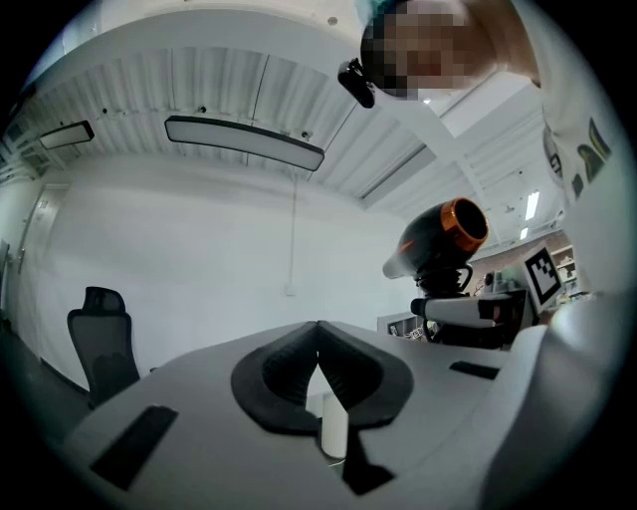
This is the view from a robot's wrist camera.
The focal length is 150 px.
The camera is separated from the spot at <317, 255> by 1.41 m.
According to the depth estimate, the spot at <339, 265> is 1.49 m from the camera.
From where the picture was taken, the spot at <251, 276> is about 1.12 m away.
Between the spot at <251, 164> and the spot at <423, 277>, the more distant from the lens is the spot at <251, 164>.
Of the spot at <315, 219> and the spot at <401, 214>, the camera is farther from the spot at <401, 214>.
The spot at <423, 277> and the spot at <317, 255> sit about 1.24 m from each other.
